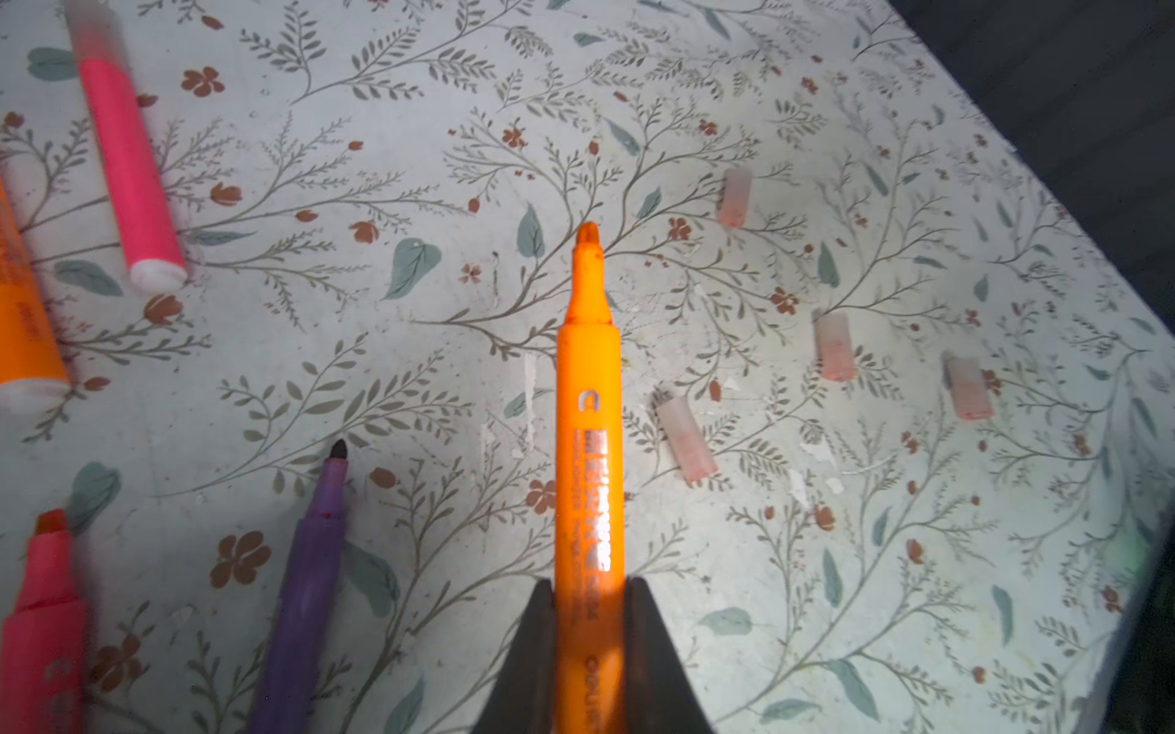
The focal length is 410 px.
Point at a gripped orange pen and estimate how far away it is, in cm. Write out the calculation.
Position in the image: (589, 439)
Endpoints: (556, 478), (622, 478)
Apparent size = 622 - 556 = 66 px
Actual size ≈ 1.4 cm
Depth = focal length × actual size / apparent size = 410 × 1.4 / 66 = 8.7 cm
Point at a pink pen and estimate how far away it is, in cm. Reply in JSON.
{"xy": [153, 253], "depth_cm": 14.9}
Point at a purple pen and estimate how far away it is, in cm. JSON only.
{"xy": [316, 552], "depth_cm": 13.5}
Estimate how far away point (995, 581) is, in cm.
22.4
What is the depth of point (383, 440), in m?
0.163
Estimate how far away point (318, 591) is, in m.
0.133
